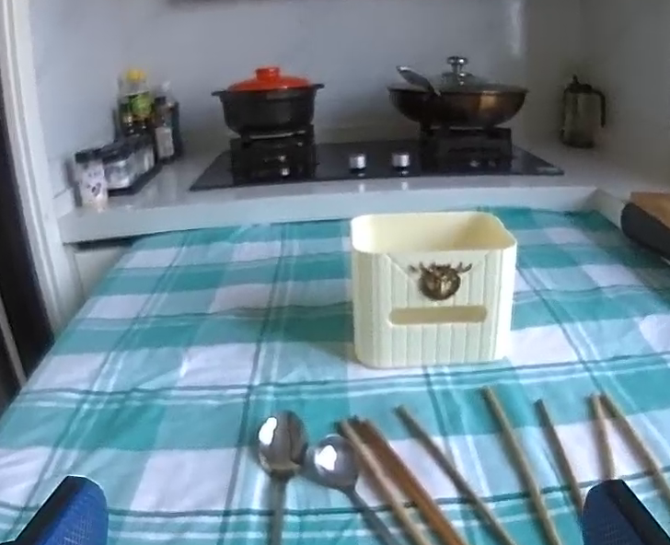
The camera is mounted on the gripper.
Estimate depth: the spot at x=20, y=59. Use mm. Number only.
831
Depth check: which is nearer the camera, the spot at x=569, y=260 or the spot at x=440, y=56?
spot at x=569, y=260
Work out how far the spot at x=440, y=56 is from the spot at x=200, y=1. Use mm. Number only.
665
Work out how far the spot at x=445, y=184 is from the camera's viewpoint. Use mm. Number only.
1036
